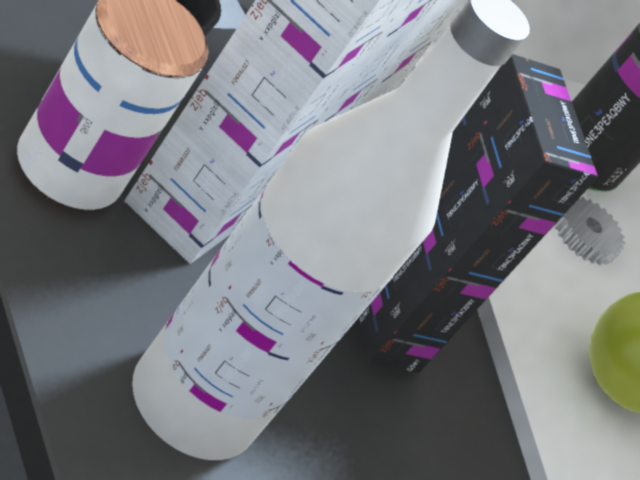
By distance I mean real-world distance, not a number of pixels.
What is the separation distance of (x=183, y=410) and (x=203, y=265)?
13.8cm

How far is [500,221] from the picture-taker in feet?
3.058

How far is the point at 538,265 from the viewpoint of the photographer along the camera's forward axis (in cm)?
114.1

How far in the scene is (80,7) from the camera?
1.094 meters

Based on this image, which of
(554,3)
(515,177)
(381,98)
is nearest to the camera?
(381,98)

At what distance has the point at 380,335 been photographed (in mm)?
1010

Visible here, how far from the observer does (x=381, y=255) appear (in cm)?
79.5

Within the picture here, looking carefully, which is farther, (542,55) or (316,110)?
(542,55)

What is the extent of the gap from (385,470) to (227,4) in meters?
0.332

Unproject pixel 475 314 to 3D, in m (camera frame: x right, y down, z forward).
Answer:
(0.100, 0.048, 1.096)

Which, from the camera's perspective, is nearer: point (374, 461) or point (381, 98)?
point (381, 98)

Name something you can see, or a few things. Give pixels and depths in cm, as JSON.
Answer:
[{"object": "box", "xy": [484, 211], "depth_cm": 94.0}, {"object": "bottle", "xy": [316, 247], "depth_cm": 79.4}]

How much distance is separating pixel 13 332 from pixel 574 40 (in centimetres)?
56.0

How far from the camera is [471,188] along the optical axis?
95.7 cm

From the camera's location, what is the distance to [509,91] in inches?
37.16

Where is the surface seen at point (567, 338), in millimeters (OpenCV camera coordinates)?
(161, 64, 1105)

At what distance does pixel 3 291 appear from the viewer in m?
0.909

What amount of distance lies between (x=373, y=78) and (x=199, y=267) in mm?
153
